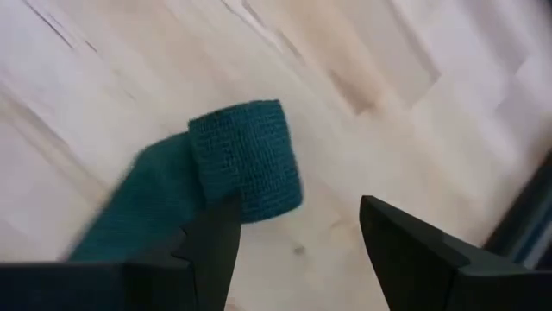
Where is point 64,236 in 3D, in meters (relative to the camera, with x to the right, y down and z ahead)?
(-0.106, 0.039, 0.137)

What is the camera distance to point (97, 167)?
0.14 m

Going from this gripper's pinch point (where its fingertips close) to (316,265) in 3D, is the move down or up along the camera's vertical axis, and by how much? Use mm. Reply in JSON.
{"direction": "down", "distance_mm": 49}

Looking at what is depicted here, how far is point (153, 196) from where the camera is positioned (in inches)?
5.57

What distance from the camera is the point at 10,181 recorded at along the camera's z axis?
0.13 m

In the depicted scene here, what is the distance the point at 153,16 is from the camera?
5.95 inches

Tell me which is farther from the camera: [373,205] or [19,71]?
[19,71]

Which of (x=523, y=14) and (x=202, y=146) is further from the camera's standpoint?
(x=523, y=14)

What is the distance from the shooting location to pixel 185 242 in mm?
65

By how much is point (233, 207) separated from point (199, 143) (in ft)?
0.14

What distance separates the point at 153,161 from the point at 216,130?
0.05 meters

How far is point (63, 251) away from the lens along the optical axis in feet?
0.45

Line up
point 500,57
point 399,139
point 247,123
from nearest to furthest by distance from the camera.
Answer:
point 247,123 < point 399,139 < point 500,57

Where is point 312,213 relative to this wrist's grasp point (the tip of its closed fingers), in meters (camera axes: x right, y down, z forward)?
(0.012, 0.017, 0.065)

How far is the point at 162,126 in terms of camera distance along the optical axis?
0.15m

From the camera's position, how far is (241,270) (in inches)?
6.32

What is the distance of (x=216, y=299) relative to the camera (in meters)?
0.07

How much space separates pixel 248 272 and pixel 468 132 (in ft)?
0.63

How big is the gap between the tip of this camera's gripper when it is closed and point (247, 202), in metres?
0.02

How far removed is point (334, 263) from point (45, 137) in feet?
0.57

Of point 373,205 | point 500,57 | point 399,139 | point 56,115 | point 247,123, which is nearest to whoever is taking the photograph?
point 373,205

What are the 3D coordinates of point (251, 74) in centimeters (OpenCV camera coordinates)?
(-1.5, -4.9, 16.6)

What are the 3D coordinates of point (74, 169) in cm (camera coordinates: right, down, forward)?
(-10.2, 0.6, 13.9)

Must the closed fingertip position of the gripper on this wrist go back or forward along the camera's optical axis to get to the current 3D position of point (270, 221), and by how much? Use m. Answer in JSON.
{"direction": "forward", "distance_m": 0.057}

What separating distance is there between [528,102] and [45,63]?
33.9 centimetres

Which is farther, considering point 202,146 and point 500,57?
point 500,57

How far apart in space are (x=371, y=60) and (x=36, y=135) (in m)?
0.20
